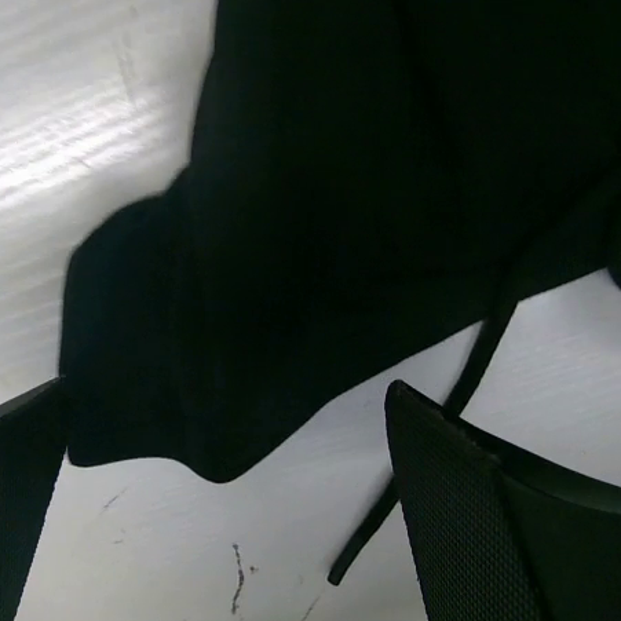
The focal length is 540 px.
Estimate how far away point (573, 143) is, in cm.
16.8
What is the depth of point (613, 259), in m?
0.185
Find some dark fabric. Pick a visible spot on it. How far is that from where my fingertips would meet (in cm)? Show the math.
Where the fingertips would meet: at (225, 387), depth: about 14.9 cm
Dark fabric: at (393, 142), depth: about 16.7 cm
Forward = object depth - fingertip depth = 16.7 - 14.9 = 1.8 cm
Right of the fingertips: about 5.1 cm
Down from the fingertips: about -7.4 cm
Distance = sqrt(forward^2 + right^2 + down^2) = sqrt(1.8^2 + 5.1^2 + (-7.4)^2) = 9.2 cm
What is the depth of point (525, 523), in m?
0.072
